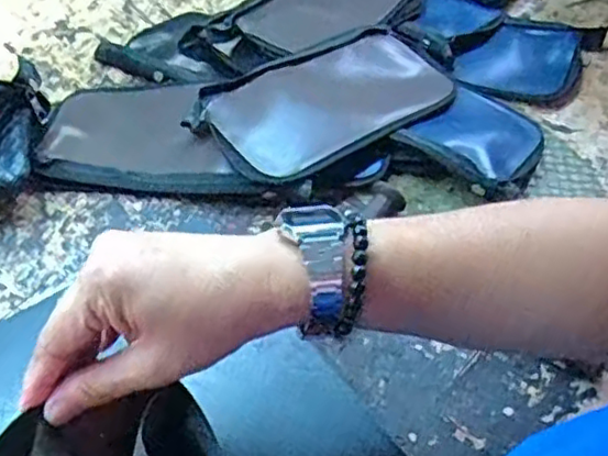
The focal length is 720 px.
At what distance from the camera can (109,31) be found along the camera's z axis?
73.5cm

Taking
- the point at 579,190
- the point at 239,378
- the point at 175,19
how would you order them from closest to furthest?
the point at 239,378, the point at 579,190, the point at 175,19

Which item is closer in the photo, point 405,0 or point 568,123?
point 568,123

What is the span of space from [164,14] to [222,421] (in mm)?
481

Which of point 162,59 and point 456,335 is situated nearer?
point 456,335

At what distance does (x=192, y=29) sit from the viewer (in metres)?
0.706

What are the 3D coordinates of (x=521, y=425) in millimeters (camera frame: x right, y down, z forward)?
(138, 125, 461)

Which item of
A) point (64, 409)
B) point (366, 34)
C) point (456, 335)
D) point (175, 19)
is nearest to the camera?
point (64, 409)

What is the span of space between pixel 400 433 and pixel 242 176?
220 millimetres

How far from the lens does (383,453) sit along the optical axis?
427 mm

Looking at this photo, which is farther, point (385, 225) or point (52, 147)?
point (52, 147)

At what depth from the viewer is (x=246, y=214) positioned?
567 mm

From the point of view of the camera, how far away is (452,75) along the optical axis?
26.23 inches

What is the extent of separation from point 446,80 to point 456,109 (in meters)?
0.038

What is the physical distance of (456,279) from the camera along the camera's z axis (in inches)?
13.84

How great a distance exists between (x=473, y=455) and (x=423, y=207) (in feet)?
0.671

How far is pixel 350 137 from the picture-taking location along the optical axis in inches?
23.16

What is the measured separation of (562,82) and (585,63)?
62mm

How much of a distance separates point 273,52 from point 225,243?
0.364 m

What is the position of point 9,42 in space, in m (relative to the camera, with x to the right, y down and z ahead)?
(-0.303, -0.191, 0.724)

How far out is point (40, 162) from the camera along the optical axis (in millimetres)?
574

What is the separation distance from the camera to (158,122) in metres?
0.633

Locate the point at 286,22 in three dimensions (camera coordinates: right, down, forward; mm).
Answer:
(-17, -197, 678)
